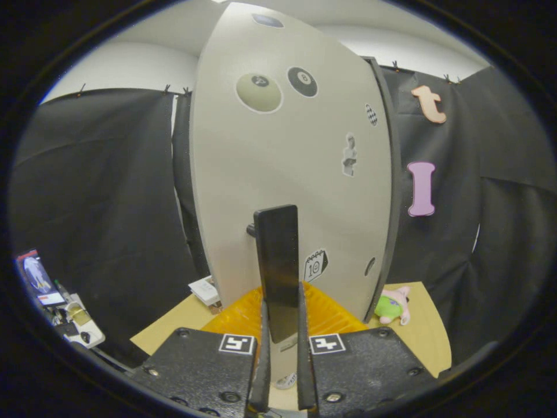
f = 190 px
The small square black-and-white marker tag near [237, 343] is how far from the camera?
about 0.058 metres
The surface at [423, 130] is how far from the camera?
about 0.594 metres
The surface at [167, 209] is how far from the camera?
about 0.948 metres
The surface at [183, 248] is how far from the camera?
about 1.021 metres
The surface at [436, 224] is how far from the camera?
about 0.671 metres
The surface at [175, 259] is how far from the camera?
about 0.969 metres
